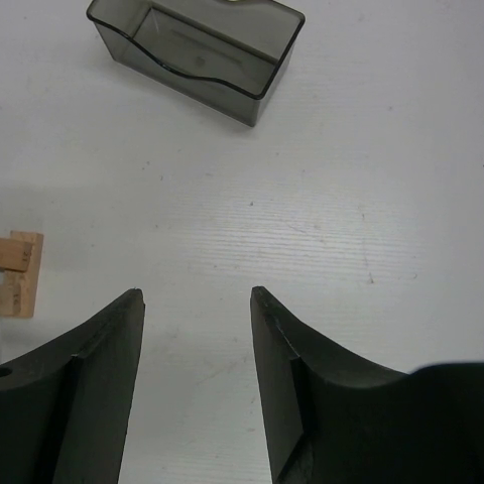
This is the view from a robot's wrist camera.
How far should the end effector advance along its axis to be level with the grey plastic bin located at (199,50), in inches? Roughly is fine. 12 inches or so.
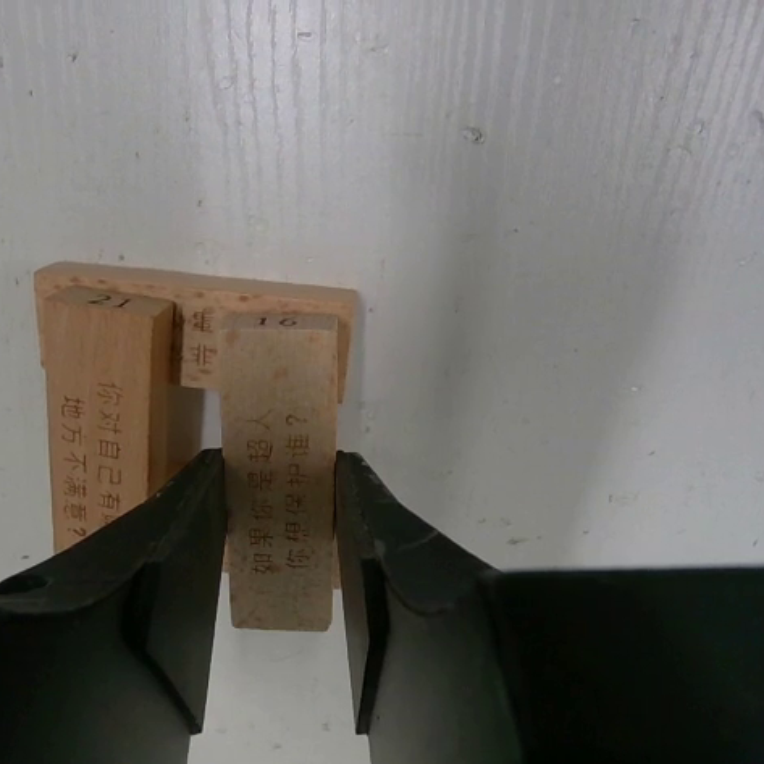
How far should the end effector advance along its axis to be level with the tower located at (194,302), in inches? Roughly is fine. 1 inch or so.
